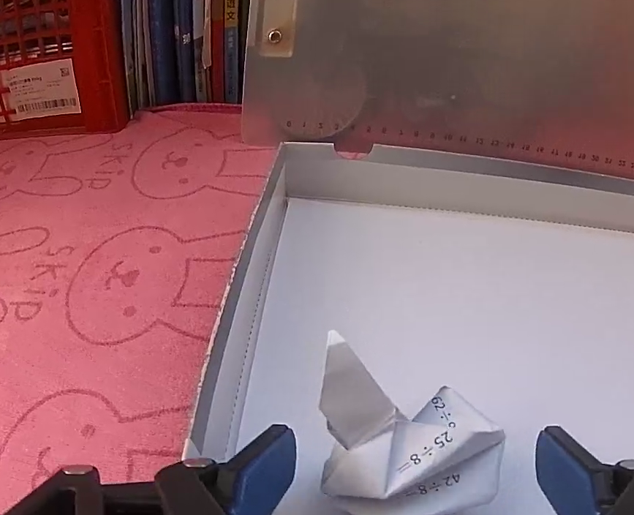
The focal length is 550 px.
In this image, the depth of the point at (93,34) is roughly 13 inches.
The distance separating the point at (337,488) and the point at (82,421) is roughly 4 inches.
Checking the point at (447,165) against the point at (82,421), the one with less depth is the point at (82,421).
